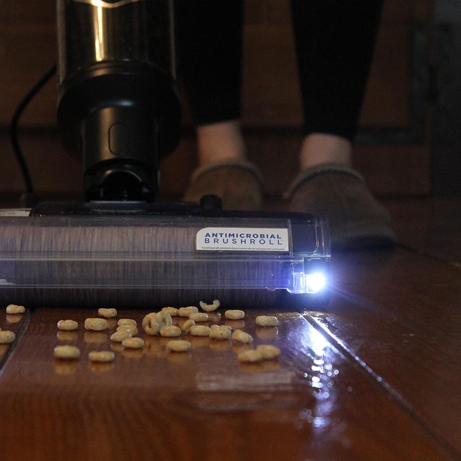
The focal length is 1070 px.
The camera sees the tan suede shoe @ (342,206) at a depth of 38.5 inches.
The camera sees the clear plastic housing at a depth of 28.0 inches.
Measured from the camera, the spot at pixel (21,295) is 28.1 inches away.
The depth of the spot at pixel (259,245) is 27.8 inches.
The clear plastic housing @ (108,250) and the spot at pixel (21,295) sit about 2.6 inches from each other.
